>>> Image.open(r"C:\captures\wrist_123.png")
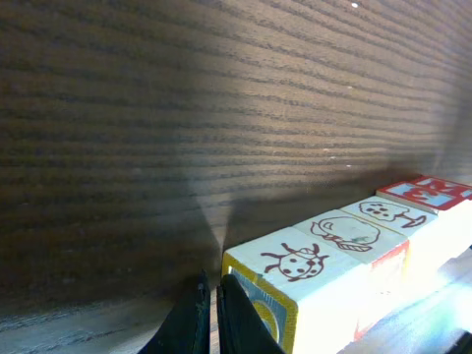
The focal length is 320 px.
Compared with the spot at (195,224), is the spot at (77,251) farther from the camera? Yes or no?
No

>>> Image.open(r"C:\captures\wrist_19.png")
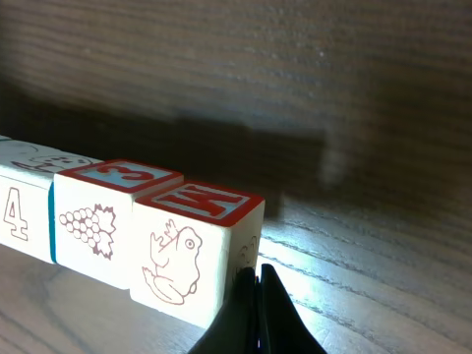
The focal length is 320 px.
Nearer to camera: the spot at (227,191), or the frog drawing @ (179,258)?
The frog drawing @ (179,258)

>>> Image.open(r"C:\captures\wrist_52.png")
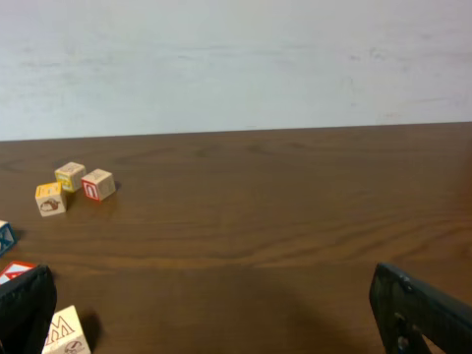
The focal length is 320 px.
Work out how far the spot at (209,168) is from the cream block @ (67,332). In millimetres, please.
307 millimetres

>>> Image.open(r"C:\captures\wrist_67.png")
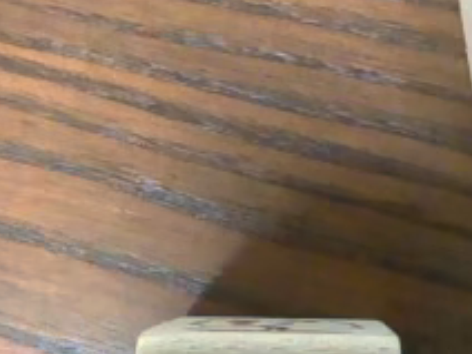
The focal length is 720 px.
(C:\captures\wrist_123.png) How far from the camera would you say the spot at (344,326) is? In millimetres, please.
96 millimetres

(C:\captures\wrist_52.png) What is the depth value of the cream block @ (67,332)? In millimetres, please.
226 millimetres

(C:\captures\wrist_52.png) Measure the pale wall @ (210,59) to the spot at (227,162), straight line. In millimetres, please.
179 millimetres

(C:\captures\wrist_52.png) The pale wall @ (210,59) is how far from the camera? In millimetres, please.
532 millimetres

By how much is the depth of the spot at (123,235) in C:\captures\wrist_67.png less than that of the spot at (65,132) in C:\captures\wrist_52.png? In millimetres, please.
452 millimetres

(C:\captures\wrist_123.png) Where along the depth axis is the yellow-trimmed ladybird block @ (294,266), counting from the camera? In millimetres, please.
94 millimetres

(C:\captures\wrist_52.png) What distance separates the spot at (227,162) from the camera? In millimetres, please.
509 millimetres

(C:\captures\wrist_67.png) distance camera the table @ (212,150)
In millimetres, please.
115 millimetres

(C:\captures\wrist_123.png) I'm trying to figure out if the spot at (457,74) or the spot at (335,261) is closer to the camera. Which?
The spot at (335,261)

